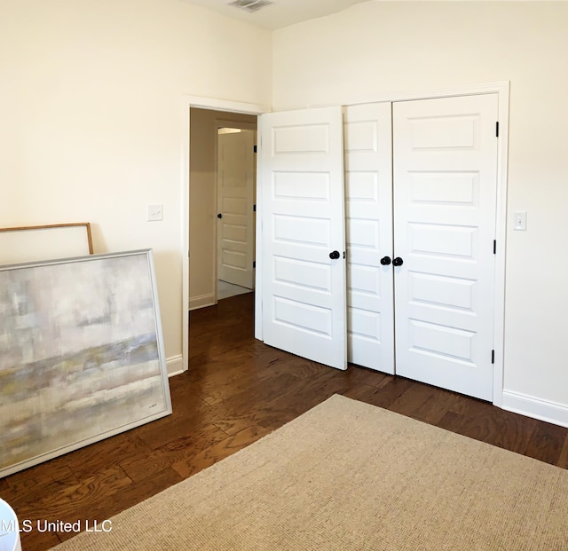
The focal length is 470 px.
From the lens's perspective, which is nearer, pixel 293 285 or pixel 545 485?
pixel 545 485

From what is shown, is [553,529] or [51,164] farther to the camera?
[51,164]

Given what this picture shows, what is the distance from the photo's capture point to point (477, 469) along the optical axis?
2.51m

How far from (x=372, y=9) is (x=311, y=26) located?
0.58 metres

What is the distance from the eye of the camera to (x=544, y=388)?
3.04m

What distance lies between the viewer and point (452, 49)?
3174mm

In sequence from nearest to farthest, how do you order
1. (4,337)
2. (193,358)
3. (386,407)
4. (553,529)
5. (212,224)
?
(553,529) → (4,337) → (386,407) → (193,358) → (212,224)

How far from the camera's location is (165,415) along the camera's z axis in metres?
3.11

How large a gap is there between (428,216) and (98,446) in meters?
2.65

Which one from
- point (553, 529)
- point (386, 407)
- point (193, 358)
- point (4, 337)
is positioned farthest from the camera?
point (193, 358)

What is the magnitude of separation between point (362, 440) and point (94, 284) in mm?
1886

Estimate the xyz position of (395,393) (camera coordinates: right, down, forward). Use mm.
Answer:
(820, 869, 3471)

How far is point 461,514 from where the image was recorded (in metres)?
2.17

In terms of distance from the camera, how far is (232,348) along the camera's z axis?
4414mm

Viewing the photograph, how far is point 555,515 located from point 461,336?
138 cm

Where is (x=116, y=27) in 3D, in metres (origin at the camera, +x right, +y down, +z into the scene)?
(-1.11, -1.65, 3.14)

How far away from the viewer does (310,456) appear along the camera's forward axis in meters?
2.64

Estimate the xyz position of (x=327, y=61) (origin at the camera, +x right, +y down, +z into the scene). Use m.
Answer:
(0.35, -1.76, 3.87)

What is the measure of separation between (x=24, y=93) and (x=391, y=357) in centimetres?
310

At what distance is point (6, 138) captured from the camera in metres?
2.72

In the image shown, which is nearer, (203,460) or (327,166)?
(203,460)

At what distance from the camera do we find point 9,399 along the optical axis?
8.28ft

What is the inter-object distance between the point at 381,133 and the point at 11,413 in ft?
9.94
